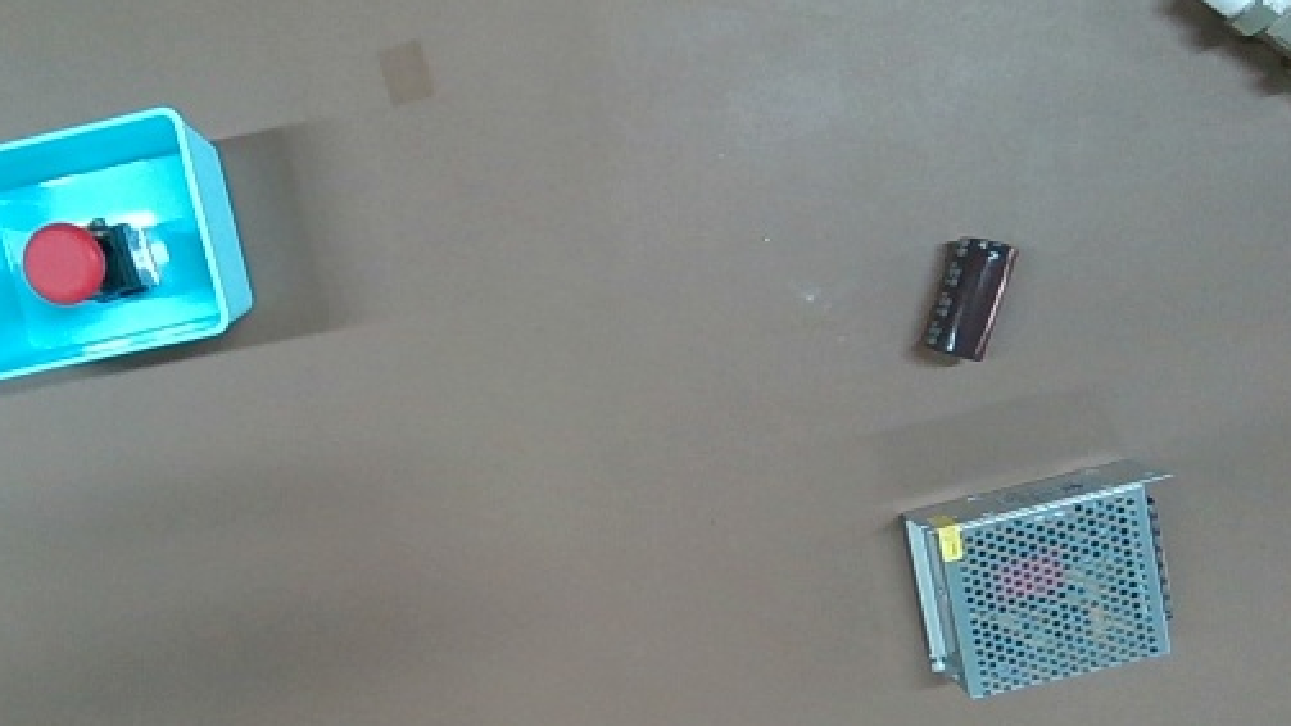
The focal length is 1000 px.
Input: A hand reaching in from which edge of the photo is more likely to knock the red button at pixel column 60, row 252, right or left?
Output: left
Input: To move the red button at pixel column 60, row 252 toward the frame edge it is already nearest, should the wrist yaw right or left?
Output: right
